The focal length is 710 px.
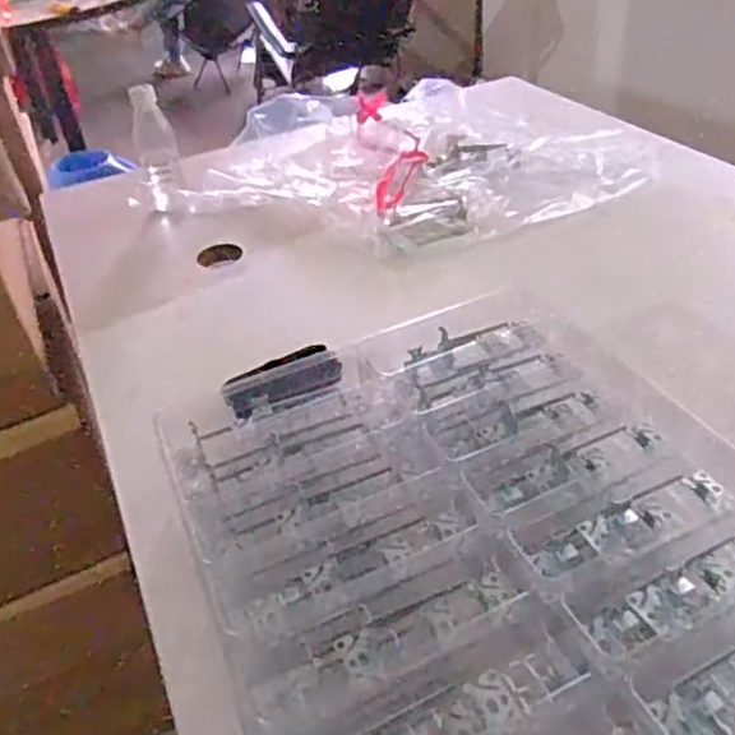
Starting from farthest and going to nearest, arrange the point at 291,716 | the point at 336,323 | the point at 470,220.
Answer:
the point at 470,220 > the point at 336,323 > the point at 291,716

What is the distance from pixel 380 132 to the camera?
1.06 meters

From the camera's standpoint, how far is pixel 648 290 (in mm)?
755

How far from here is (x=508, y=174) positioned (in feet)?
3.25

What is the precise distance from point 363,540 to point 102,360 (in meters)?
0.40

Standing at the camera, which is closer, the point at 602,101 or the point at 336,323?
the point at 336,323

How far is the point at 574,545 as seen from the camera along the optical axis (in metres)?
0.44

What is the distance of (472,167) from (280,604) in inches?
28.72

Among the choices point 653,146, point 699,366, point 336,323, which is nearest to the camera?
point 699,366

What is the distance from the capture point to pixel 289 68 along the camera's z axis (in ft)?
8.71

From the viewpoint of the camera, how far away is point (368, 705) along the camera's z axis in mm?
376

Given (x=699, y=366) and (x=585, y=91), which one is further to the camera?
(x=585, y=91)

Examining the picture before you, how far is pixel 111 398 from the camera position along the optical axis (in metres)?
0.69

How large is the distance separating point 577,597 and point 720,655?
76 mm

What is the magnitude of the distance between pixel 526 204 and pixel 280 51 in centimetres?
204.6

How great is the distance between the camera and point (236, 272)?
2.841ft

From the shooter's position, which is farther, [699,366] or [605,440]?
[699,366]

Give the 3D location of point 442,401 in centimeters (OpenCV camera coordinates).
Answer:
(5.8, 2.6, 55.0)

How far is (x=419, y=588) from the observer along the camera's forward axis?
0.42 meters

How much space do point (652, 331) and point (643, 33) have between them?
65.00 inches

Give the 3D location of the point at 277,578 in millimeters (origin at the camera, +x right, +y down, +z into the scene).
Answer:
(-54, 127, 436)

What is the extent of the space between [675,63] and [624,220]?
133.8 centimetres

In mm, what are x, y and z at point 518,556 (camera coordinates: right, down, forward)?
(92, 115, 437)
